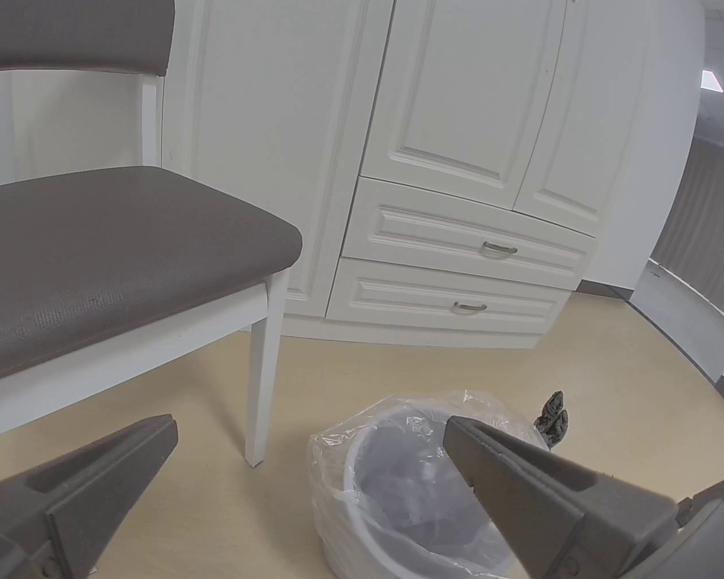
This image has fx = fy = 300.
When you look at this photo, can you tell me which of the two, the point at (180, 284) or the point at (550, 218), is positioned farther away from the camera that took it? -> the point at (550, 218)
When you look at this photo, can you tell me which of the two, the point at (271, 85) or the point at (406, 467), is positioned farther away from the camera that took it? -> the point at (271, 85)
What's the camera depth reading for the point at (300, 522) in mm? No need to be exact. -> roughly 401 millimetres
